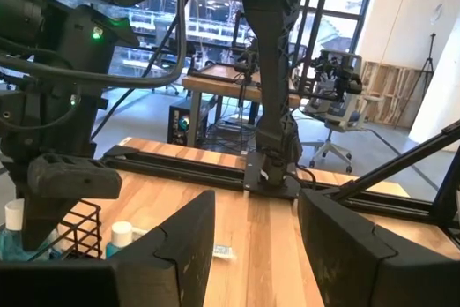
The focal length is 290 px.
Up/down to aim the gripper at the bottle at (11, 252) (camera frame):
down
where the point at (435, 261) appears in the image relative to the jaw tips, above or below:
below
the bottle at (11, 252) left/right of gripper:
left
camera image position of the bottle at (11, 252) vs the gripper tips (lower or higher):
lower
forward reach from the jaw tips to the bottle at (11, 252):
10.8cm
